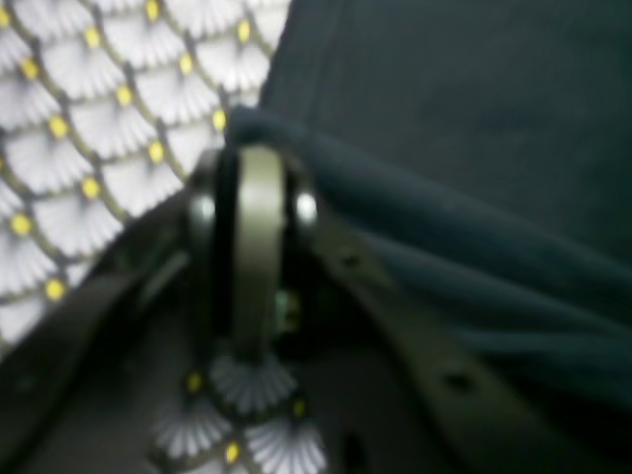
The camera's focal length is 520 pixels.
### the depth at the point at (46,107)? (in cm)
18.7 cm.

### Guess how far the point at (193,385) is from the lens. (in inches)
7.3 in.

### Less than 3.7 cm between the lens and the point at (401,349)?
Nope.

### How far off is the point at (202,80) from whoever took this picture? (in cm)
20.5 cm.

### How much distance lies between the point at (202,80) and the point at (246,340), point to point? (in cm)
13.5 cm.

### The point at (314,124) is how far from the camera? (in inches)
8.3 in.

